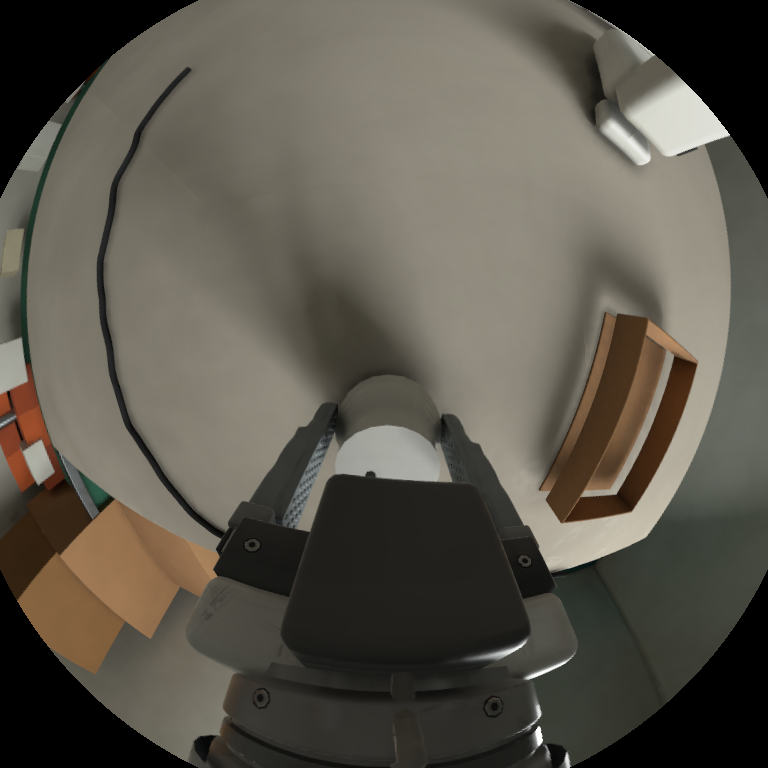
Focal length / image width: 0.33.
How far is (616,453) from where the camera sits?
0.196 m

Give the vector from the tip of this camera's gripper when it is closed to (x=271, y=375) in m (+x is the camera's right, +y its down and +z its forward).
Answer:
(-0.088, -0.030, 0.014)

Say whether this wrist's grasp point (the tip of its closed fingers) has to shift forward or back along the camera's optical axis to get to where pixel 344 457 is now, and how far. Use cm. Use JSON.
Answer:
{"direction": "back", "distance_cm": 4.8}

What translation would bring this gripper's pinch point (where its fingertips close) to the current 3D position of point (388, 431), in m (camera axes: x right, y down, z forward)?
(-0.001, -0.002, -0.053)

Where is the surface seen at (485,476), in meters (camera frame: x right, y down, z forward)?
(0.043, 0.040, 0.100)

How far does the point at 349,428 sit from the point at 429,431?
42 millimetres

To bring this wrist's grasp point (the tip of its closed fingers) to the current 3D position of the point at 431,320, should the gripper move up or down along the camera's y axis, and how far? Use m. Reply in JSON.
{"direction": "up", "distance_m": 0.066}

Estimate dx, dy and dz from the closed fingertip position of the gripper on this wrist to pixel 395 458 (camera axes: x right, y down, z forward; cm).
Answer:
(0.2, 1.2, -4.9)

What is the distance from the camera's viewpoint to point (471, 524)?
3.7 cm

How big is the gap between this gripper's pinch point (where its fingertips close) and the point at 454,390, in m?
0.053

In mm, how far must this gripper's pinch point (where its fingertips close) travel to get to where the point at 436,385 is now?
43

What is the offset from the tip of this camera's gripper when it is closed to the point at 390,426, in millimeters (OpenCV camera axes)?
(0, -5, -54)

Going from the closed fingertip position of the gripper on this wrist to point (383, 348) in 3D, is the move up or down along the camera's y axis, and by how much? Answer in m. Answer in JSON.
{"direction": "up", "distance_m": 0.048}

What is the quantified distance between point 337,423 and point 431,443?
63 millimetres

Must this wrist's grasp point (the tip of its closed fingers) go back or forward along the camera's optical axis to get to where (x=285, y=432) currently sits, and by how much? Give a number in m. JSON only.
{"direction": "forward", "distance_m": 0.029}

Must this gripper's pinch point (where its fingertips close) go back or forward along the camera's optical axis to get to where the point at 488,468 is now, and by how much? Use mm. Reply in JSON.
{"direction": "back", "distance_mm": 62}

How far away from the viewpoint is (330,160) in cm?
13.2

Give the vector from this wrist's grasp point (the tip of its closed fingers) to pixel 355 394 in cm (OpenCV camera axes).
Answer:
(-2.0, -1.8, -1.8)

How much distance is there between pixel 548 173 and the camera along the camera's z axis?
4.93 inches

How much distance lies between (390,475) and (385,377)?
6.1cm
